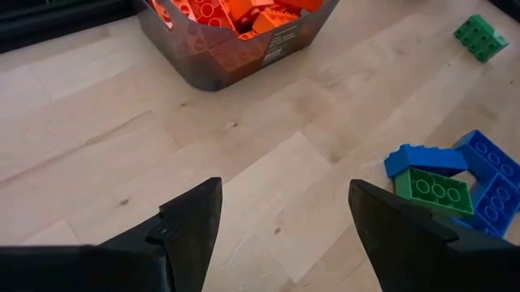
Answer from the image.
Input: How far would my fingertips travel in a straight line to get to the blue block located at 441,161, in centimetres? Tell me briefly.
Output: It measures 21.0 centimeters.
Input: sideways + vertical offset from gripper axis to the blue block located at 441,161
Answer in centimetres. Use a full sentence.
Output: It's 15.9 centimeters right and 4.0 centimeters down in the gripper's frame.
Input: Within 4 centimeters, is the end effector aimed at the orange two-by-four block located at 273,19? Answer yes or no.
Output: no
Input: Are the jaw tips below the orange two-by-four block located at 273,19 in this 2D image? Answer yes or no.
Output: Yes.
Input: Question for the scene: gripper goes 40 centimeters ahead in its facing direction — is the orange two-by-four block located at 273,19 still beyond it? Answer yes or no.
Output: no
